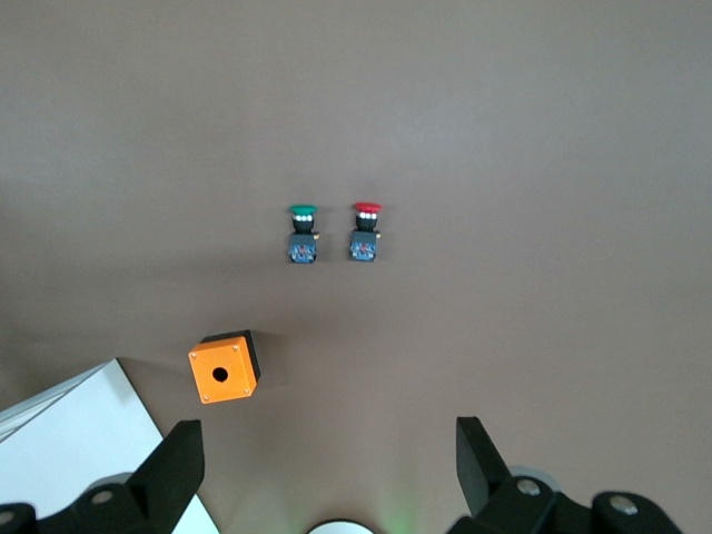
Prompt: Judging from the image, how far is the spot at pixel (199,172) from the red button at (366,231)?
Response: 9.8in

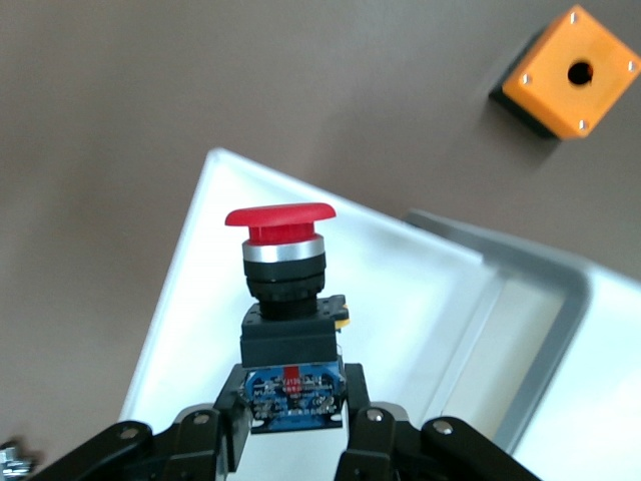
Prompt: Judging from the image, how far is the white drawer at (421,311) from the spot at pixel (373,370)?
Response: 2.2in

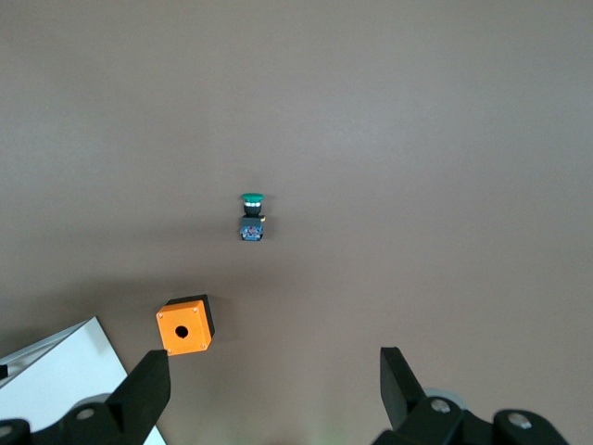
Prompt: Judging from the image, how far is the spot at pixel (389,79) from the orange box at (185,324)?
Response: 21.0in

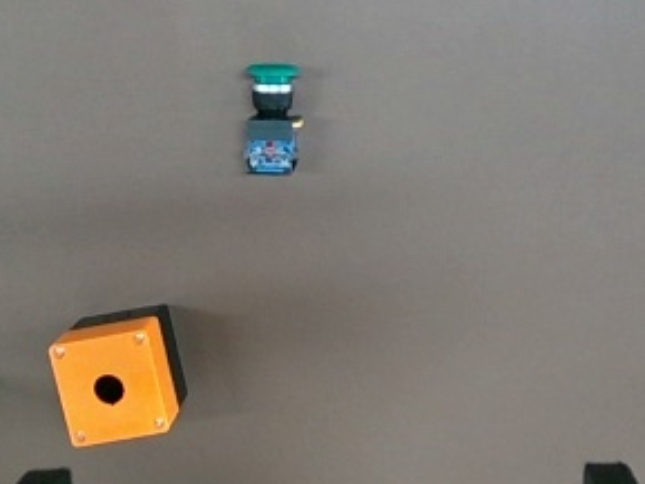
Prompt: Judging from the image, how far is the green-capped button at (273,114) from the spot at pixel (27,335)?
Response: 10.4in

